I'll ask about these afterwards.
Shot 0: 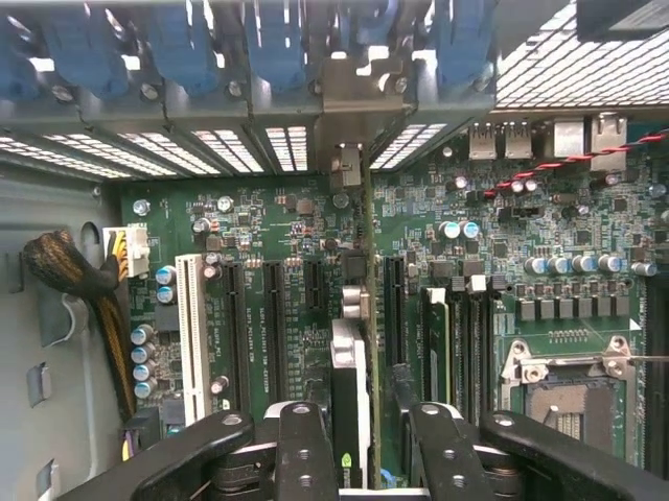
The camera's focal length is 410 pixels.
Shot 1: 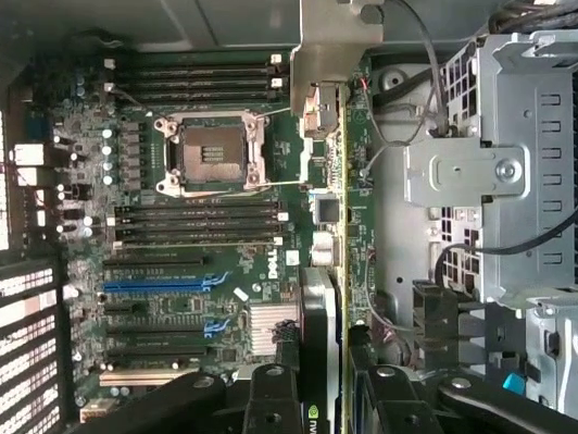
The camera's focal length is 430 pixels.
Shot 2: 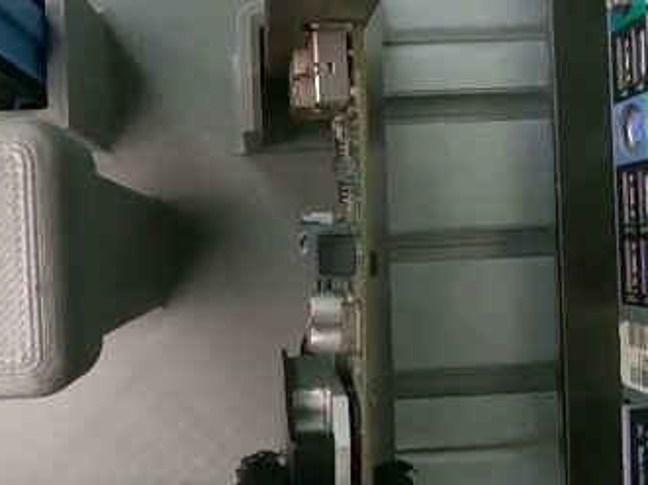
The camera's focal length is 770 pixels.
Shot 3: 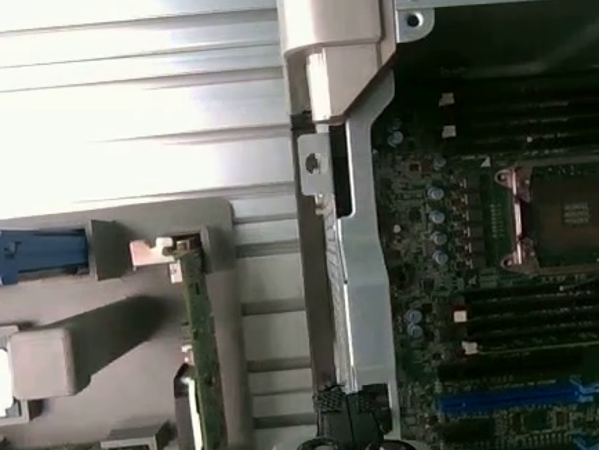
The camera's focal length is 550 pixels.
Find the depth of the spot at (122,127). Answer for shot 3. 373 mm
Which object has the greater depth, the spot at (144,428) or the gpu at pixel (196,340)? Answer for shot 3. The spot at (144,428)
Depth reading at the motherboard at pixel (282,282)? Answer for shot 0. 211 mm
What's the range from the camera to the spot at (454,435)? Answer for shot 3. 348 mm
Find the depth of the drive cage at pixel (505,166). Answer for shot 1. 304 mm
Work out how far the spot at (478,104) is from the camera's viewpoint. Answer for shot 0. 104 mm
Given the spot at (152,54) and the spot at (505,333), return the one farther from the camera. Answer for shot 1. The spot at (152,54)
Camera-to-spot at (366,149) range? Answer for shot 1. 378 mm
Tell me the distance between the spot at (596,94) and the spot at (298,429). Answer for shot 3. 299 mm
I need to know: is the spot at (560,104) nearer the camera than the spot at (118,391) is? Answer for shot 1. Yes
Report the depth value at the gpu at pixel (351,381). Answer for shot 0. 144 mm
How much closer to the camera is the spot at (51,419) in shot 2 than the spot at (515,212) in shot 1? 93 mm
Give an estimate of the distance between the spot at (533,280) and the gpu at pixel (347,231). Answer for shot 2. 98 mm
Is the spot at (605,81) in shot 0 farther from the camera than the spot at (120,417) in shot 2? No
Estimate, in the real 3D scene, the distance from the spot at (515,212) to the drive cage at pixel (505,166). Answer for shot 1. 34 mm
